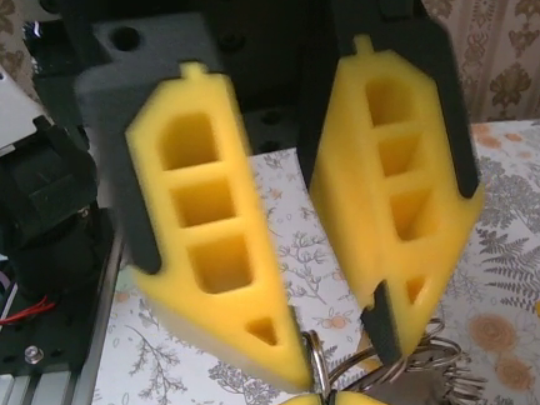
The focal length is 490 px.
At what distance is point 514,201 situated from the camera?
0.526 m

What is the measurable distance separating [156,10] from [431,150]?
6.5cm

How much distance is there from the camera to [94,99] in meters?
0.094

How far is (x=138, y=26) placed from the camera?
0.102 metres

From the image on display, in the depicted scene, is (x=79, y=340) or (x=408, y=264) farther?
(x=79, y=340)

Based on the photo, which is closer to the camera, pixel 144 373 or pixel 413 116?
pixel 413 116

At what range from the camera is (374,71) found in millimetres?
103

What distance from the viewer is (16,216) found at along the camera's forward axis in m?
0.362

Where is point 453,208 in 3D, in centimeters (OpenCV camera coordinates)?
(3.9, 0.1, 10.1)

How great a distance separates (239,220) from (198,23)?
0.042 meters

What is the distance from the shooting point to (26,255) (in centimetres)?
40.2

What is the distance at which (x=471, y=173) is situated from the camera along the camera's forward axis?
10.2 centimetres

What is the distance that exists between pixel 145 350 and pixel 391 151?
0.346 meters

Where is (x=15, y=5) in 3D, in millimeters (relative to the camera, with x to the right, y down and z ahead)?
(-299, -232, 623)

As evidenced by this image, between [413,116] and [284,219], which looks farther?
[284,219]

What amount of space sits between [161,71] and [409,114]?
52 millimetres

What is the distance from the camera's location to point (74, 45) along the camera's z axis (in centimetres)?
10.7

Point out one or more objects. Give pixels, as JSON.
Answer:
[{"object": "thin silver keyring", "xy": [319, 365]}]
